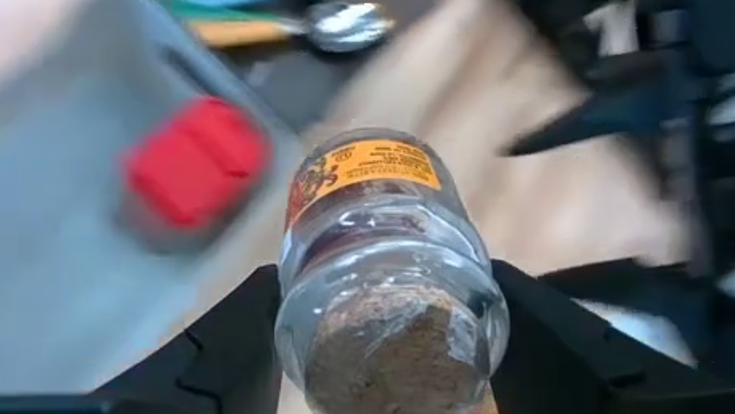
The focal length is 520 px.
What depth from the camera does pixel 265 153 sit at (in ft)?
0.891

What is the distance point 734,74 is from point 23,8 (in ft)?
1.228

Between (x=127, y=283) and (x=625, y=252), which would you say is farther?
(x=625, y=252)

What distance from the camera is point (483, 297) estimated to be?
0.081 m

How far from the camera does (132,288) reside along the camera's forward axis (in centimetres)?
29.4

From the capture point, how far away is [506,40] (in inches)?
22.07

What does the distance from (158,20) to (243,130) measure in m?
0.074

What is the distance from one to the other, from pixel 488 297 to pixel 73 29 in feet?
0.895

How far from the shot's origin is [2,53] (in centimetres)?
28.4

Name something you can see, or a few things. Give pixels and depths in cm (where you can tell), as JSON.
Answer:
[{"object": "small glass jar", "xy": [392, 286]}, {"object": "red block", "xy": [194, 164], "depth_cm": 24.7}]

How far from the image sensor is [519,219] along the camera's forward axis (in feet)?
1.650

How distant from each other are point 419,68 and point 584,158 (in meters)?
0.234

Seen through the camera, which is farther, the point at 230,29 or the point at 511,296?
the point at 230,29

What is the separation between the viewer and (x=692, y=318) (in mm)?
249

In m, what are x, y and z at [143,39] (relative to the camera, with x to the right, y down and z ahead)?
(-0.124, -0.093, 0.276)

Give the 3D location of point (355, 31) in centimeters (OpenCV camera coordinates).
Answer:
(-1.0, -13.9, 40.7)

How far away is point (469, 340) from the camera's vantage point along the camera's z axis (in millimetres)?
77

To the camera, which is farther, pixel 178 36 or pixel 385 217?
pixel 178 36
